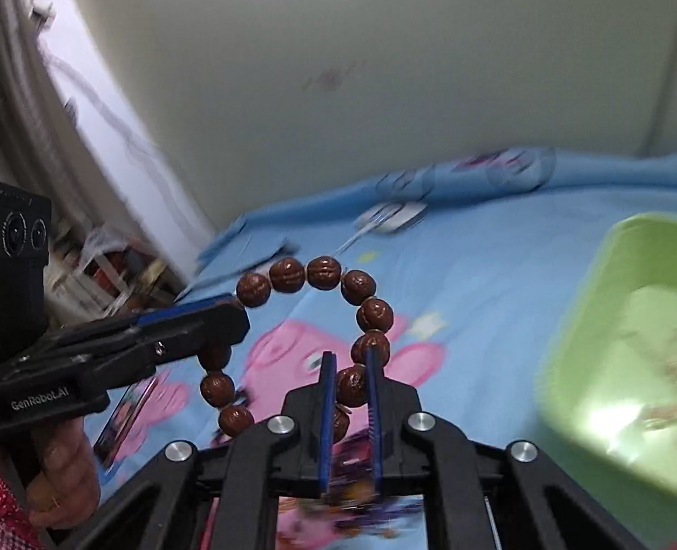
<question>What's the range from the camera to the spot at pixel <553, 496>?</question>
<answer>Approx. 0.049 m</answer>
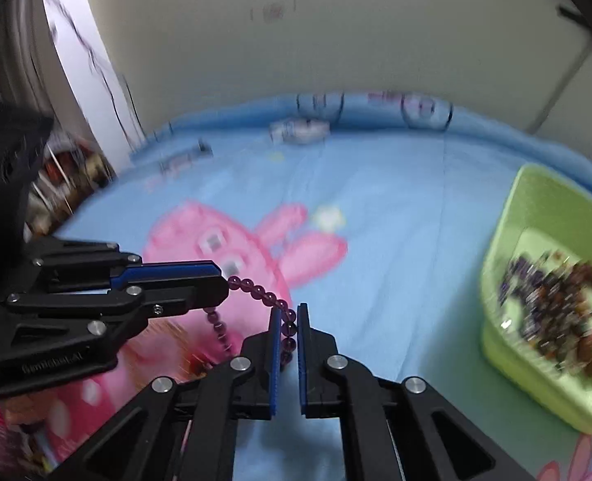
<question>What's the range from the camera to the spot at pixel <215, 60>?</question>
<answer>Approx. 0.372 m</answer>
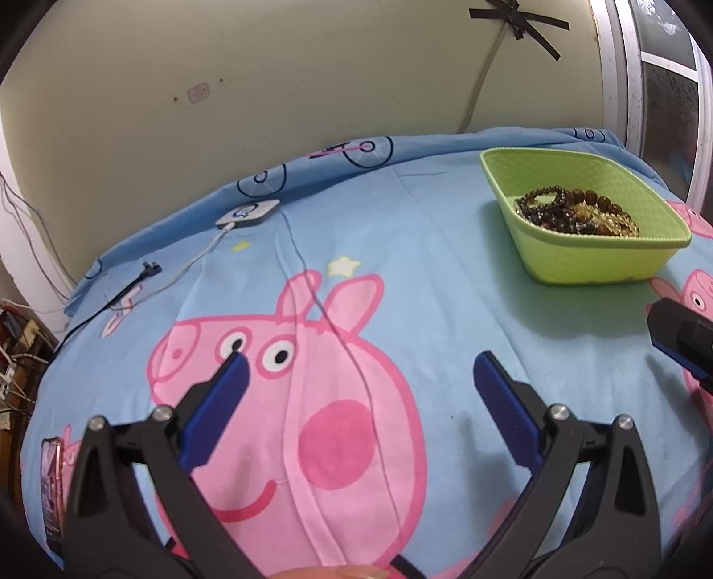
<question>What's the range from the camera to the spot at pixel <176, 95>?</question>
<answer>Approx. 0.262 m</answer>
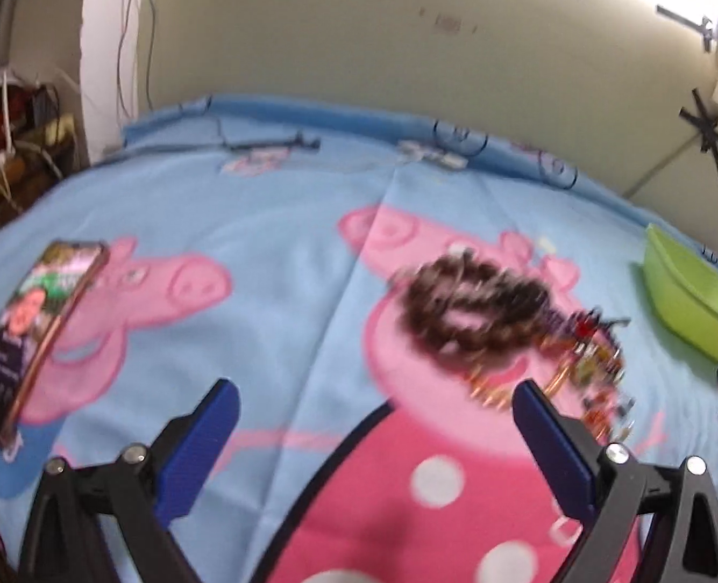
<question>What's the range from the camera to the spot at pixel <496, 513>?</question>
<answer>Approx. 0.113 m</answer>
